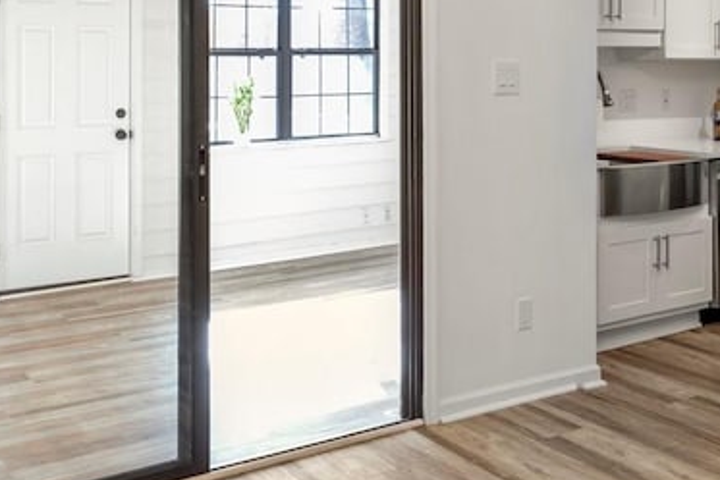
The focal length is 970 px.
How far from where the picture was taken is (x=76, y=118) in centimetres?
293

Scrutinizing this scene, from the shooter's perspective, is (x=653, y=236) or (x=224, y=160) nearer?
(x=653, y=236)

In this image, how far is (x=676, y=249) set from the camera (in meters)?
4.79

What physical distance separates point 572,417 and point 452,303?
63cm

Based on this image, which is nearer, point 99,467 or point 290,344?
point 99,467

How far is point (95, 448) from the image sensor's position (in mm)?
3152

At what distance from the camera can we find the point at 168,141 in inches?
121

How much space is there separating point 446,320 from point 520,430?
0.48 meters

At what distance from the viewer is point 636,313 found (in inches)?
183

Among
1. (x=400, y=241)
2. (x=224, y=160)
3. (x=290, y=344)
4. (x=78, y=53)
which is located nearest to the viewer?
(x=78, y=53)

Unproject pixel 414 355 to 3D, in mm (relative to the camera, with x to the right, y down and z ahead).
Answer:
(203, 433, 3696)

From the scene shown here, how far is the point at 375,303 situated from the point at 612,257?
1.13m

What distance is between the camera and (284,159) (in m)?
5.90

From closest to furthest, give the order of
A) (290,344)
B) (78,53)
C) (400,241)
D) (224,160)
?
(78,53)
(400,241)
(290,344)
(224,160)

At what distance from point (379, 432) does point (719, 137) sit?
319 centimetres

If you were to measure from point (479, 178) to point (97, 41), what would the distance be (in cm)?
155

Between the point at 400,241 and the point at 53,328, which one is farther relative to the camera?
the point at 400,241

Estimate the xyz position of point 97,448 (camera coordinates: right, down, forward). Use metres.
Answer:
(-0.84, 0.66, 3.15)

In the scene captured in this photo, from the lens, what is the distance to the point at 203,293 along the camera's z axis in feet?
10.4

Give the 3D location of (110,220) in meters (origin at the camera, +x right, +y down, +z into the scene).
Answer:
(-0.78, -0.06, 3.06)

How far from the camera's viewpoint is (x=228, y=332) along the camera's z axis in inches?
184

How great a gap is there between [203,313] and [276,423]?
0.63 meters

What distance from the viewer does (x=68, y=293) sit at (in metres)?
3.07
